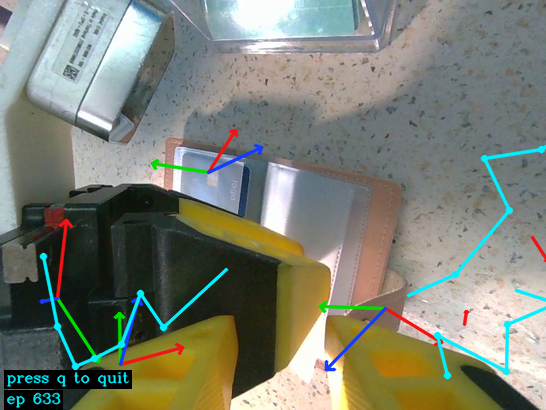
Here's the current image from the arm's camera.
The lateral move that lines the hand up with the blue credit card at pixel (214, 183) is 0.037 metres left.
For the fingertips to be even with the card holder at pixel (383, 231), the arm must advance 0.069 metres.
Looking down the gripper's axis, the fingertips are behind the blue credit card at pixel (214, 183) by 0.116 metres.
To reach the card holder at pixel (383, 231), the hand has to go right.
